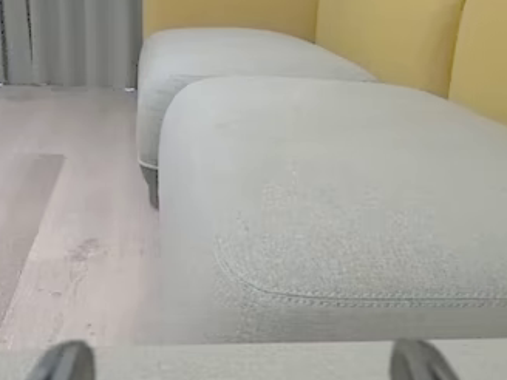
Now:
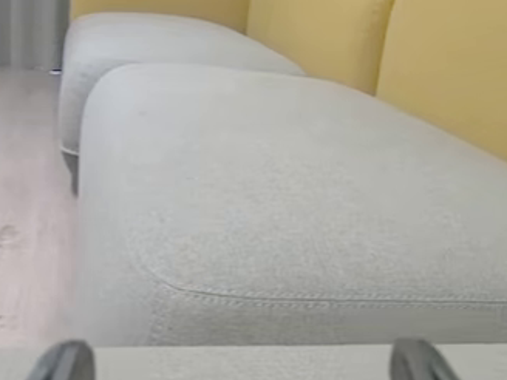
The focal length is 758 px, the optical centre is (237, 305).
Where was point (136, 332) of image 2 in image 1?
[225, 333]
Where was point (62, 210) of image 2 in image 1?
[143, 222]
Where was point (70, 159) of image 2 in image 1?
[149, 173]
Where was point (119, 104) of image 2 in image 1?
[198, 118]
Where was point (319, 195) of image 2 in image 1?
[396, 199]
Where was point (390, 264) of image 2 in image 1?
[468, 263]
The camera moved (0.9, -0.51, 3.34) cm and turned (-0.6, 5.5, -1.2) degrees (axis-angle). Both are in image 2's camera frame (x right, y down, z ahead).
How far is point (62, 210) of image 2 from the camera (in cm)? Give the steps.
Same point in image 1: (143, 222)
Lens distortion: small
With the camera's turn undone = (143, 222) rotated by (0.6, -5.5, 1.2) degrees = (70, 210)
Disparity in x = 70 - 62 = 8 px, too small to triangulate
Depth ≈ 167.1 cm
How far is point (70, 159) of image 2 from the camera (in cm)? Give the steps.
Same point in image 1: (149, 173)
Lens distortion: small
With the camera's turn undone = (149, 173) rotated by (0.6, -5.5, 1.2) degrees = (77, 160)
Disparity in x = 77 - 70 = 7 px, too small to triangulate
Depth ≈ 178.3 cm
